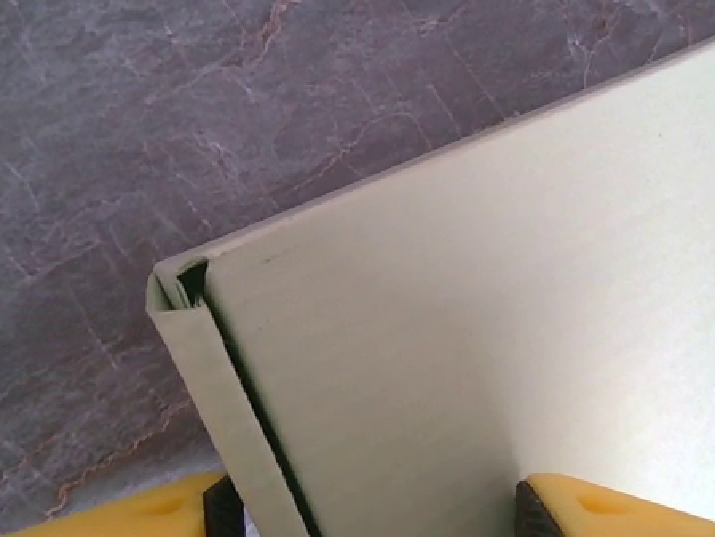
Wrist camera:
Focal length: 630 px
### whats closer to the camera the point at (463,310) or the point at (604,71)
point at (463,310)

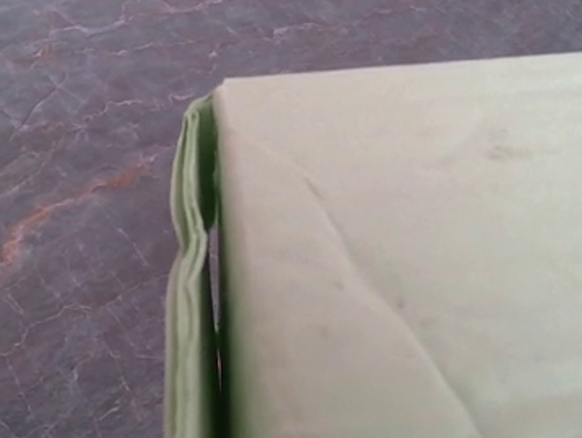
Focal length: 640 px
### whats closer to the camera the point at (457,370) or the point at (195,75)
point at (457,370)

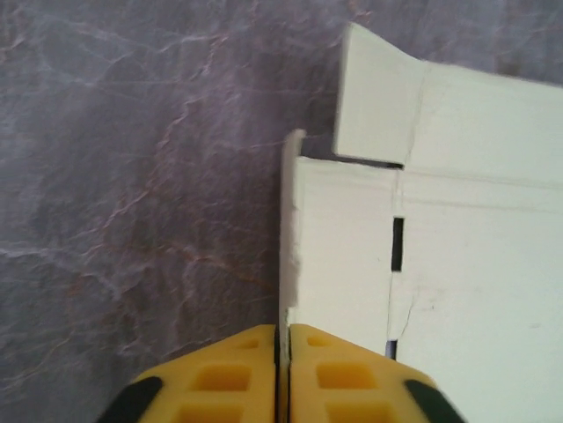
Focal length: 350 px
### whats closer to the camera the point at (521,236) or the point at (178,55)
point at (178,55)

